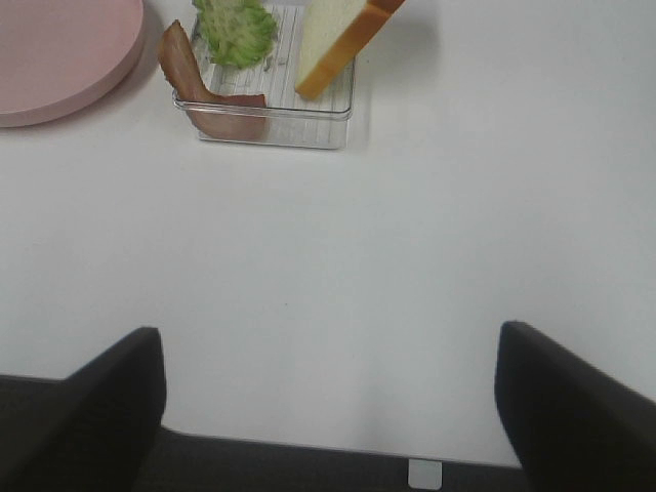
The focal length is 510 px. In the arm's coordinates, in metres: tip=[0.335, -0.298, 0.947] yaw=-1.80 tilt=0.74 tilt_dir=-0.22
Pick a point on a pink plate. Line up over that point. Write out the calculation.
Pink plate: at (67, 50)
Spot straight below the gripper: (322, 404)
Offset right in the image ≈ -0.223 m
Offset up in the image ≈ 0.295 m
Image right, in the arm's axes = (cos(yaw), sin(yaw)) = (cos(-1.80), sin(-1.80)) = (-0.227, -0.974)
Image up, in the arm's axes = (-sin(yaw), cos(yaw)) = (0.974, -0.227)
Move = offset right × image right + offset up × image up = -0.223 × (-0.227, -0.974) + 0.295 × (0.974, -0.227) = (0.338, 0.150) m
New position = tip + move = (0.335, -0.298) + (0.338, 0.150) = (0.673, -0.148) m
Length of the move = √(0.338² + 0.150²) = 0.370 m
Lined up to begin with (within 0.02 m)? 0.370 ≥ 0.02, so no
